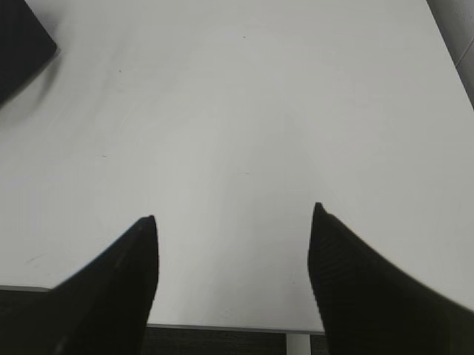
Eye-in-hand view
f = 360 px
In which lateral direction, left or right, does the lunch bag seen at (18,48) sit relative to the gripper?
=> left
In the approach direction, what's the distance between the fingertips and the lunch bag seen at (18,48), in centimeters? Leave out the unit.
=> 35.6
How far vertically does the lunch bag seen at (18,48) sit from the gripper's forward line, in the gripper's own frame, in centimeters?
=> up by 1.9
